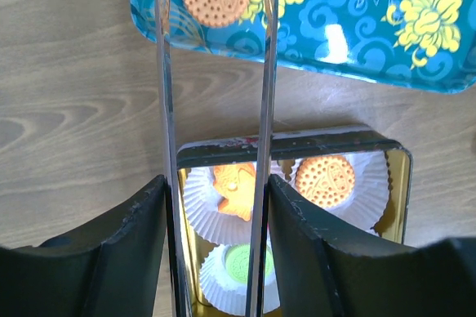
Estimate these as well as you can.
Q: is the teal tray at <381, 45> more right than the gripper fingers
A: yes
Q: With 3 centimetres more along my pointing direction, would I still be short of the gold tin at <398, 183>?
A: yes
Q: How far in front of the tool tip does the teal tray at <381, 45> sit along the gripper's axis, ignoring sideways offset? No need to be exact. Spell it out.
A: thirteen centimetres
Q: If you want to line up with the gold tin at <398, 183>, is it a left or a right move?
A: right
